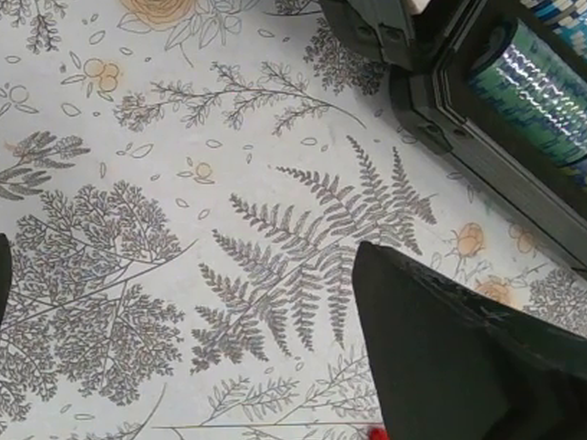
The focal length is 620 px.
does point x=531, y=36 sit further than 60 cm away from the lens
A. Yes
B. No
B. No
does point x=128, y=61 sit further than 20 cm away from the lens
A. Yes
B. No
A. Yes
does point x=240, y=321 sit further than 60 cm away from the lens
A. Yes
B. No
B. No
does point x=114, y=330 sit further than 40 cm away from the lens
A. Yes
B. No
B. No
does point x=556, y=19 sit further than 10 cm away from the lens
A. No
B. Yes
B. Yes
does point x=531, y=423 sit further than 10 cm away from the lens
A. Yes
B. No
B. No
